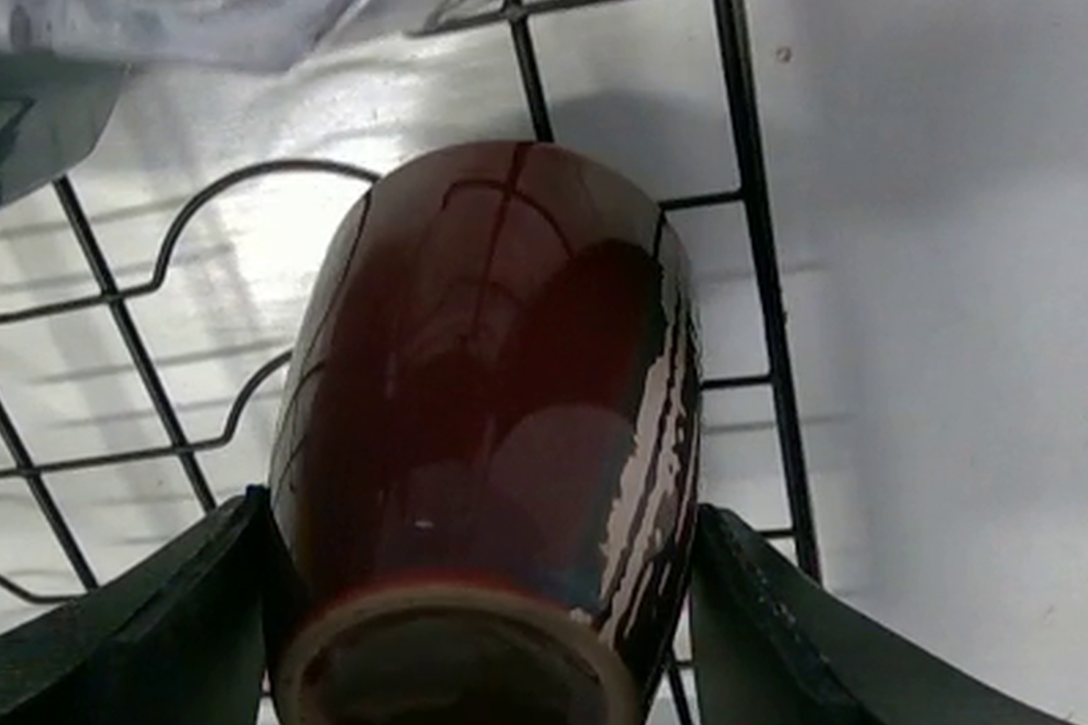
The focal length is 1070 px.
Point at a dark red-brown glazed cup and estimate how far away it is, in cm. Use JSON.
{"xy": [479, 529], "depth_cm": 11.2}
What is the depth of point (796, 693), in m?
0.085
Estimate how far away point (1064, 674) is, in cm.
25.5
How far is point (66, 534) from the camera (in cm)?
26.9
